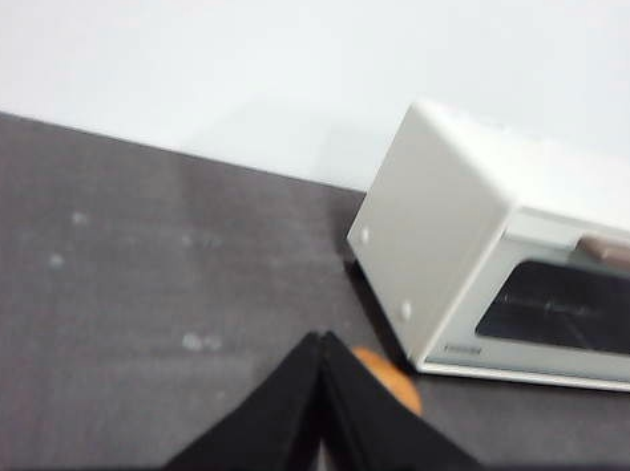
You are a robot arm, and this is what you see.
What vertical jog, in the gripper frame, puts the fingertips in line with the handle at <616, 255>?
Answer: Down 116 mm.
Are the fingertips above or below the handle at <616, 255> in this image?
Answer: Below.
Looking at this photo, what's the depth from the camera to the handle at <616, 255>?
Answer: 481 mm.
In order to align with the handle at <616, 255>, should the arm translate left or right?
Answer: Right.
